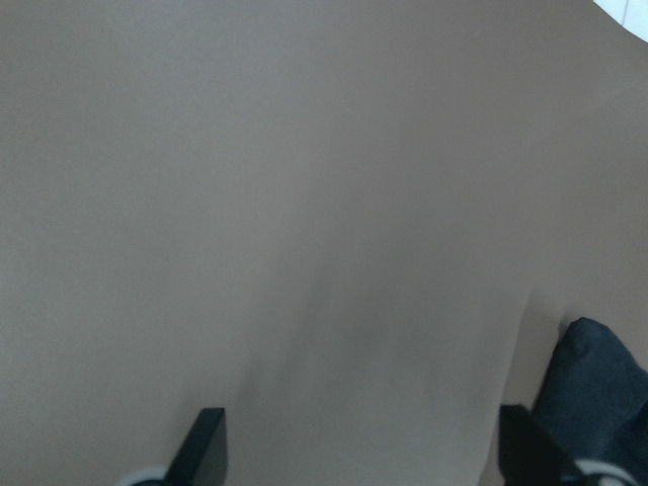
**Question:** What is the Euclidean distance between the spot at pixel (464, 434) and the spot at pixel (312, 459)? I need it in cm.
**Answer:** 9.1

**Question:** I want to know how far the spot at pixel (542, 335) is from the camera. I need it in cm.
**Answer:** 29.7

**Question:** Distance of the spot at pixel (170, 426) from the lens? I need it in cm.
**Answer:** 20.5

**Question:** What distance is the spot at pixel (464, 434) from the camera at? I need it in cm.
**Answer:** 26.2

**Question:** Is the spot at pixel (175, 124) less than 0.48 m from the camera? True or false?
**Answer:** true

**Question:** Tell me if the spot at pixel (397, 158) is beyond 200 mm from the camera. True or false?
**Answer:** true

